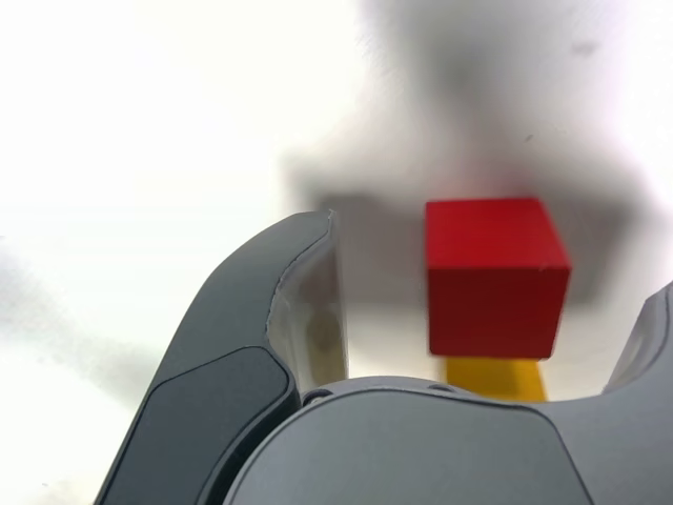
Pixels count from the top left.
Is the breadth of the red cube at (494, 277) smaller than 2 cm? No.
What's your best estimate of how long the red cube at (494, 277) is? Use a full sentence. In real life, the red cube at (494, 277) is about 5.4 cm long.
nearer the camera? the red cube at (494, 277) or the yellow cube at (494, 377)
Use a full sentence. Out of the red cube at (494, 277) and the yellow cube at (494, 377), closest to the camera is the red cube.
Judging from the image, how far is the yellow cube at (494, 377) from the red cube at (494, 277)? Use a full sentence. A straight line from the yellow cube at (494, 377) to the red cube at (494, 277) would be 7.7 cm long.
